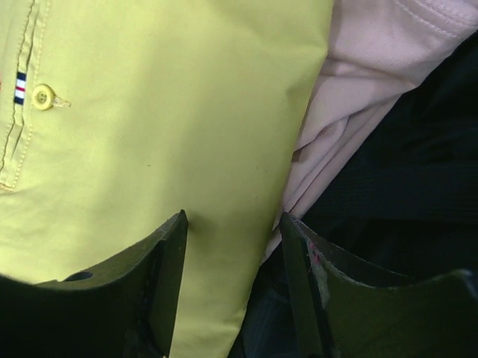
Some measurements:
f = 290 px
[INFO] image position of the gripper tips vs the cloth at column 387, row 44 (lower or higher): lower
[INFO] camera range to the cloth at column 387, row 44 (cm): 13
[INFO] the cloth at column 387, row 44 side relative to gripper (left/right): right
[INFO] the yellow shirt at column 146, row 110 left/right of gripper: left
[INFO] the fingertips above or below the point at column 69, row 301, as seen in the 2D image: above
